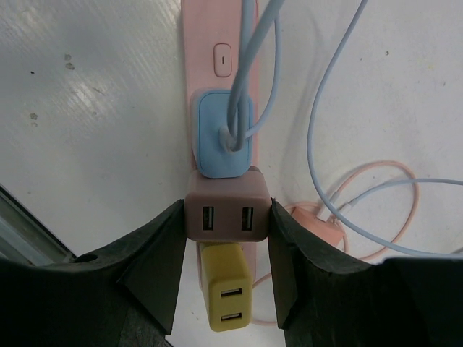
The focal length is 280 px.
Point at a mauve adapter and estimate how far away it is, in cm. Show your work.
Pixel: (228, 215)
Edges: (185, 208), (271, 203)
Size in the image = sqrt((271 - 185)^2 + (208 - 203)^2) = 86 px
True size: about 3.9 cm
Distance from the camera = focal length * true size / size in the image = 280 * 3.9 / 86 = 12.7 cm
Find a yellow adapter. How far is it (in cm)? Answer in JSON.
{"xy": [226, 290], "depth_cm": 16.1}
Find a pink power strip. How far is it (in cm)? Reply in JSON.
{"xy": [206, 30], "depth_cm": 15.9}
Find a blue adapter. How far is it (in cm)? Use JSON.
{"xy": [221, 141], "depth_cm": 13.4}
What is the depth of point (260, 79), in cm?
20.1
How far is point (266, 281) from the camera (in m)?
0.257
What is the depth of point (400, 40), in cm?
21.5
